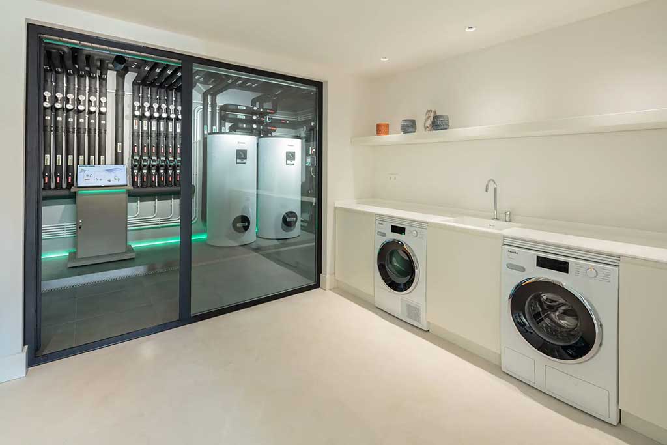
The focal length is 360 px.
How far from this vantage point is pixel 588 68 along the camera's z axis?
2.56 meters

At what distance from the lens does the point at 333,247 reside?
411cm

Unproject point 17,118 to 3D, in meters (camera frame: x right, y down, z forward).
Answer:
(-2.02, -0.66, 2.28)

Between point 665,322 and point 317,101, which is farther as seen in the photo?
point 317,101

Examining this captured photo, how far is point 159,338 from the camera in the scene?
9.66 ft

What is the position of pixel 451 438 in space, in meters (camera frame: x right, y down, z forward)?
(0.61, 1.12, 1.86)

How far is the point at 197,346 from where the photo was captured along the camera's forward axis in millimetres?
2799

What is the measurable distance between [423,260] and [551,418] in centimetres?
139

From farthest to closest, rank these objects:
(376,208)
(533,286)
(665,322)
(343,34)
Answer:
1. (376,208)
2. (343,34)
3. (533,286)
4. (665,322)

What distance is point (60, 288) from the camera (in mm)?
4105

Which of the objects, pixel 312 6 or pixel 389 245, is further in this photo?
pixel 389 245

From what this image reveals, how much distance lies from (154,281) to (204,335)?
5.91 feet

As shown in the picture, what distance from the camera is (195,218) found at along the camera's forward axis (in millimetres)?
3162

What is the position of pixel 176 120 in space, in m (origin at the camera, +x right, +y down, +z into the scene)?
(-2.57, -1.67, 5.85)

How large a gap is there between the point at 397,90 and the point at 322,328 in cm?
269

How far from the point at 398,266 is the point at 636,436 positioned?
1921 millimetres

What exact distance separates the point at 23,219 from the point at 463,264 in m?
3.07

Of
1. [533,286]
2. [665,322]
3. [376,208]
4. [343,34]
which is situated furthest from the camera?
[376,208]

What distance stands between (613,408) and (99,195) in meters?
5.83

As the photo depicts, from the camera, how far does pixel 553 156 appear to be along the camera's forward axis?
2756mm

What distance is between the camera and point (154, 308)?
11.6ft

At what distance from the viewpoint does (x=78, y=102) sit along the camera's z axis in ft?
16.7

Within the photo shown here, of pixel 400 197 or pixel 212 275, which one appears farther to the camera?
pixel 400 197
